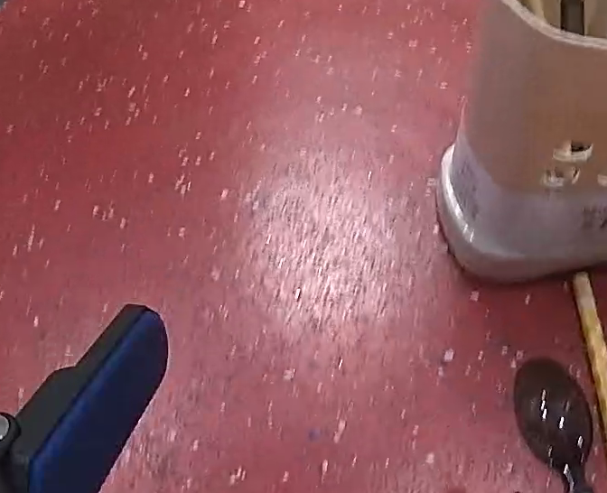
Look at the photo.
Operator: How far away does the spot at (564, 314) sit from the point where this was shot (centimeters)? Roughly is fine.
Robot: Roughly 23 cm from the viewpoint.
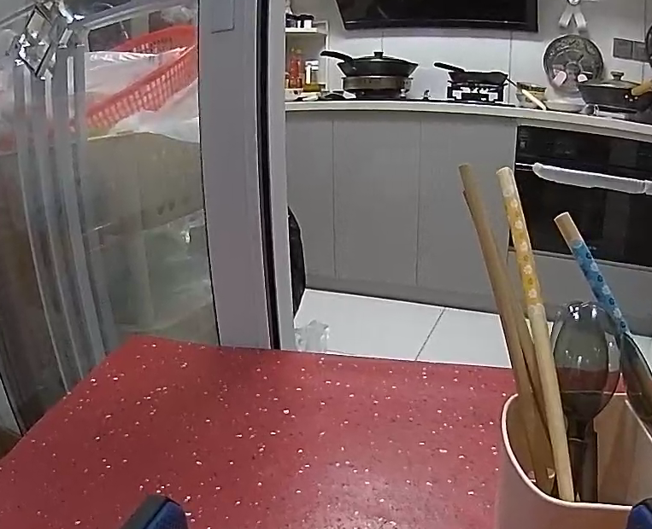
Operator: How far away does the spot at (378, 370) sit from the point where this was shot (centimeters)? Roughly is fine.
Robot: Roughly 51 cm from the viewpoint.
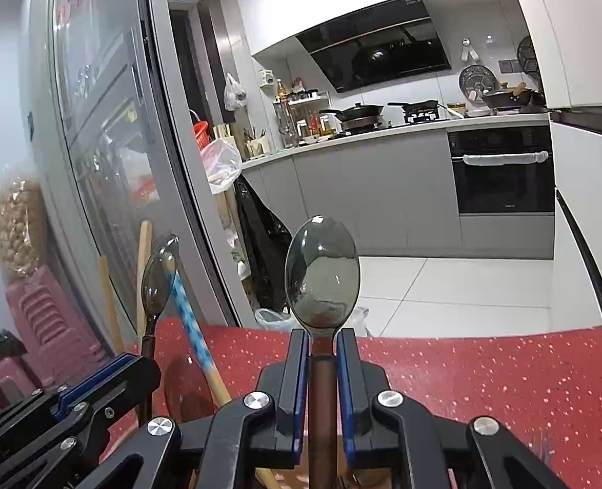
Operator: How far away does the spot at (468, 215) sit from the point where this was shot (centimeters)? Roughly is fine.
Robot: Roughly 153 cm from the viewpoint.
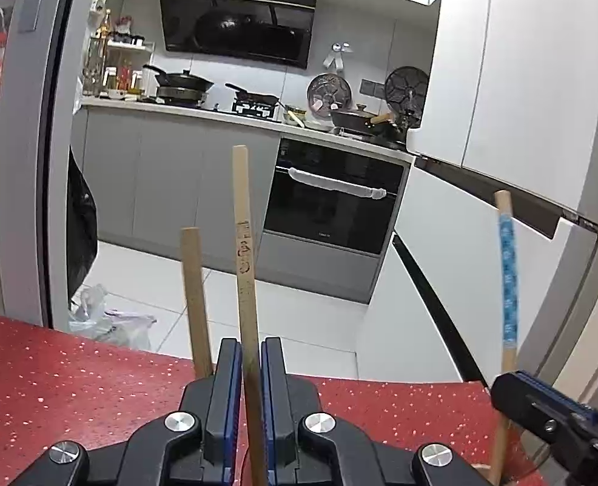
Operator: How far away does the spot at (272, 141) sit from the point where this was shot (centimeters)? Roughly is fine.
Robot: Roughly 168 cm from the viewpoint.
